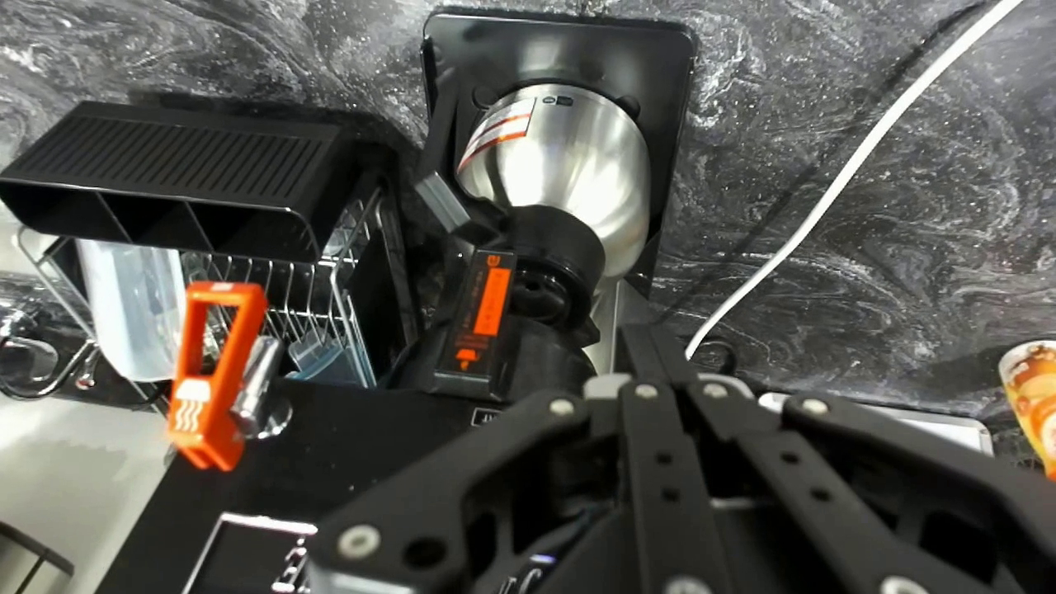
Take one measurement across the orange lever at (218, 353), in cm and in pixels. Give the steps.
Actual size: about 6.8 cm
Edges: (201, 467), (229, 283)
Size in the image = sqrt((229 - 201)^2 + (467 - 283)^2) = 186 px
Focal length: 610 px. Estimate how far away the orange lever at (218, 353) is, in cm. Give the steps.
Depth = focal length * actual size / size in the image = 610 * 6.8 / 186 = 22.3 cm
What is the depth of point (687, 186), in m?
0.582
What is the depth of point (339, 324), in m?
0.621
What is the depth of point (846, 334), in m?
0.699
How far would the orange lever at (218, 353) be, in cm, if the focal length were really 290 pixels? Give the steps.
Depth = focal length * actual size / size in the image = 290 * 6.8 / 186 = 10.6 cm
